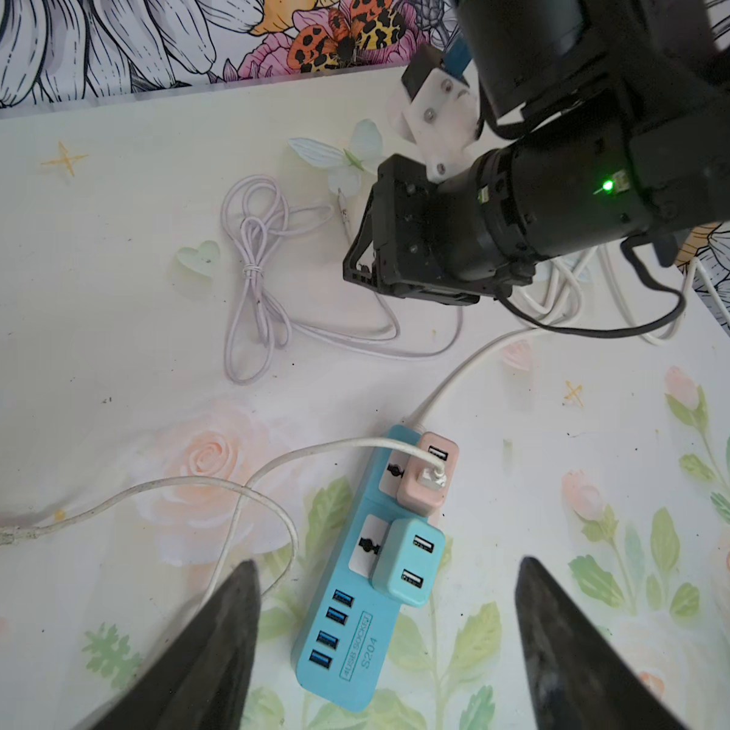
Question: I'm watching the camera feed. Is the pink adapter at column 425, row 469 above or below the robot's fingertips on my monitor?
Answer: above

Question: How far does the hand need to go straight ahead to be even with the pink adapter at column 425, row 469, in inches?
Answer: 4.9 inches

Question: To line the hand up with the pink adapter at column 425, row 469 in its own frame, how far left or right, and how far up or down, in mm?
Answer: 19 millimetres to the right, 78 millimetres down

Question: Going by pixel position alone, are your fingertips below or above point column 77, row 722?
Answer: above

